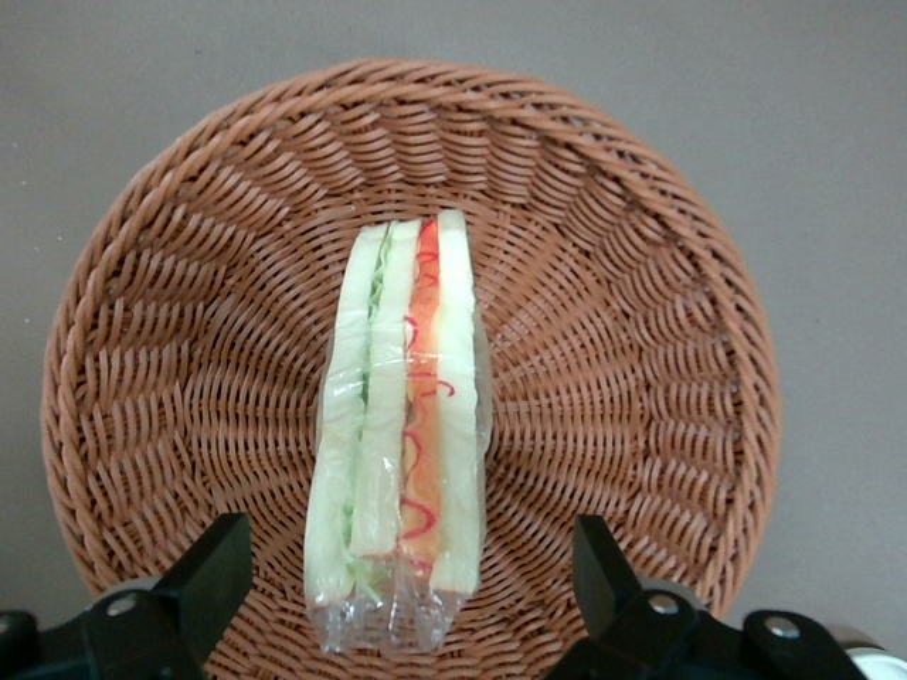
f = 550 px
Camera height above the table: 27.0 centimeters.
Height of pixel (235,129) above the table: 5.7 centimeters.
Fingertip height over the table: 11.4 centimeters.
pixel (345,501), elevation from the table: 12.2 centimeters.
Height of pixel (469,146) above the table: 3.7 centimeters.
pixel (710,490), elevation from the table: 4.9 centimeters.
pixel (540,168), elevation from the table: 3.8 centimeters.
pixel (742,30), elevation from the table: 0.0 centimeters.
